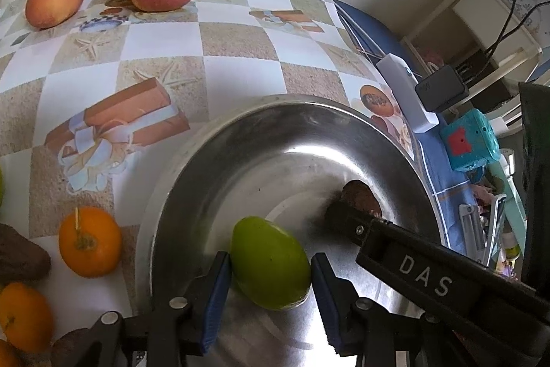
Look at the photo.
In image coordinates, must the green fruit located at (271, 271) move up or down to reach the metal bowl located at (275, 161)?
up
The green fruit located at (271, 271) narrower than 0.9 inches?
no
The metal bowl located at (275, 161) stays put; to reach it, must the green fruit located at (271, 271) move farther from the camera or closer to it?
farther
